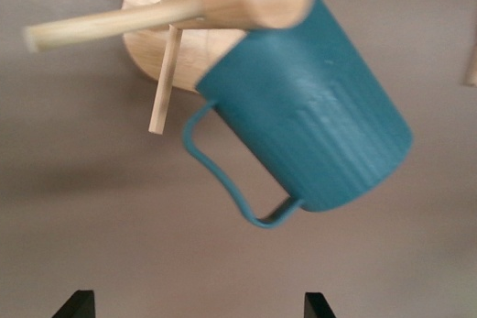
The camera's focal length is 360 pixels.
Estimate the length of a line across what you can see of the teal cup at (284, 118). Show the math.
Physical size: about 9.6 cm
Endpoints: (235, 46), (343, 204)
Size in pixels = sqrt((343 - 235)^2 + (204 - 46)^2) = 191 px
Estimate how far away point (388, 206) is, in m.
0.59
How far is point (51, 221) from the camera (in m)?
0.41
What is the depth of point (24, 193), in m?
0.40
